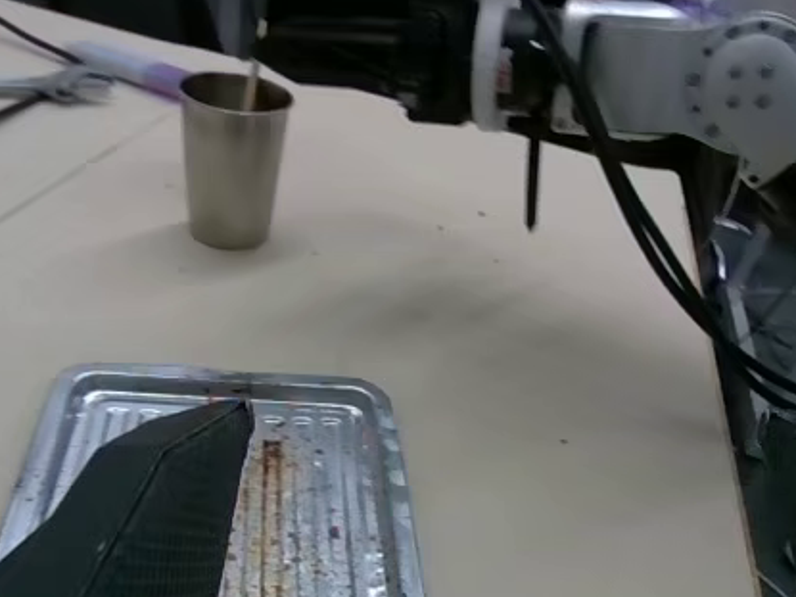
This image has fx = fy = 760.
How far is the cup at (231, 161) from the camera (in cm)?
39.6
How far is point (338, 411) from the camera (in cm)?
32.8
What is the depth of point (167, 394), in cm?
31.4
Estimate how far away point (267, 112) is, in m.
0.386
